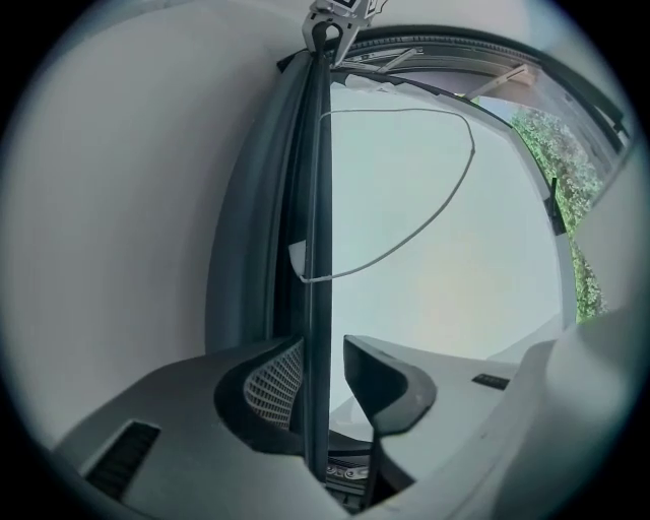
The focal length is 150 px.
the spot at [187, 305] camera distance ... 0.130 metres
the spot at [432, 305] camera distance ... 0.196 metres
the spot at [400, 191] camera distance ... 0.237 metres
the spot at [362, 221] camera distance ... 0.229 metres
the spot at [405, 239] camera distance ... 0.219 metres
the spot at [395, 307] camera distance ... 0.199 metres
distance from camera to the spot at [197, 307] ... 0.141 metres
